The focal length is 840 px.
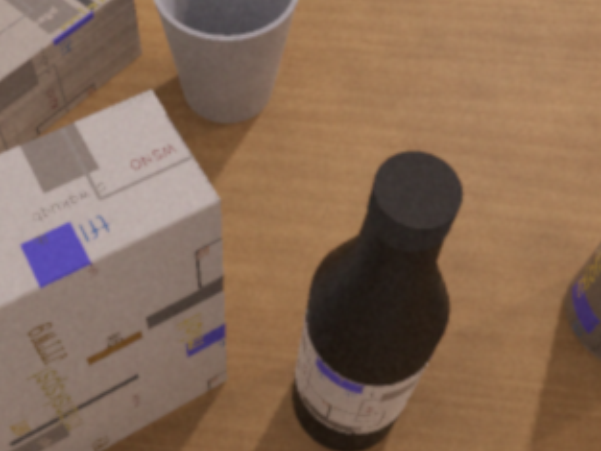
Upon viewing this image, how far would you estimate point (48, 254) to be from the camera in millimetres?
291

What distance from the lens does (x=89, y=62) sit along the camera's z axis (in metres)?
0.545

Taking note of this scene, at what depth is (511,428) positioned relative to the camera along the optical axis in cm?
48.4

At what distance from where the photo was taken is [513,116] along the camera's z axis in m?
0.585

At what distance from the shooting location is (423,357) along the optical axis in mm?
354

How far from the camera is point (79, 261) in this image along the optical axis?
0.290 meters

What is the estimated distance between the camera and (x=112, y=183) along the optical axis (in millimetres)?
305

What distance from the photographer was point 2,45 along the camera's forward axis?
497 mm
